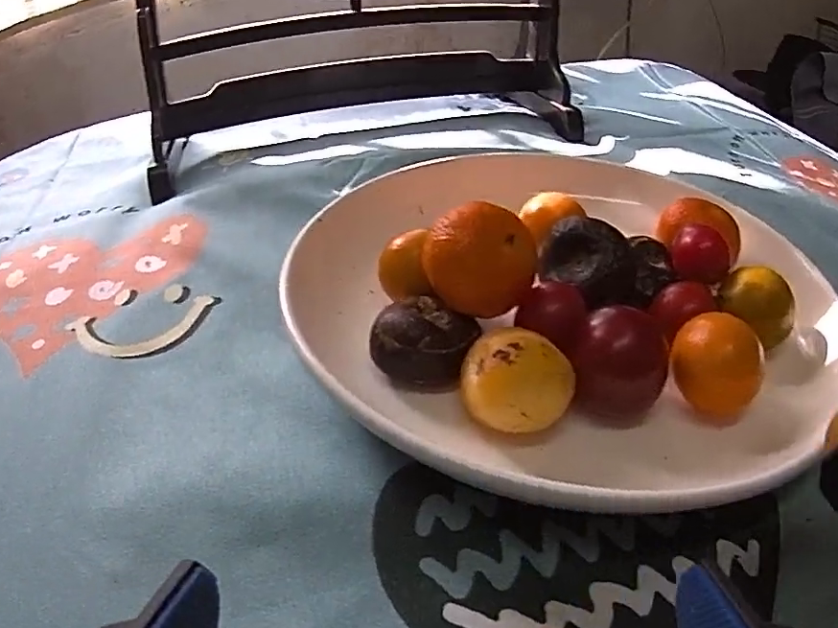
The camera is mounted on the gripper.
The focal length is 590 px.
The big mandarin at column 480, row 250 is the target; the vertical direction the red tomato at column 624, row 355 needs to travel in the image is up.
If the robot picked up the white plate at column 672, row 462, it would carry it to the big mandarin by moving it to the left in the frame.
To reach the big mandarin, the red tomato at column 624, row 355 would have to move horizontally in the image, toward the left.
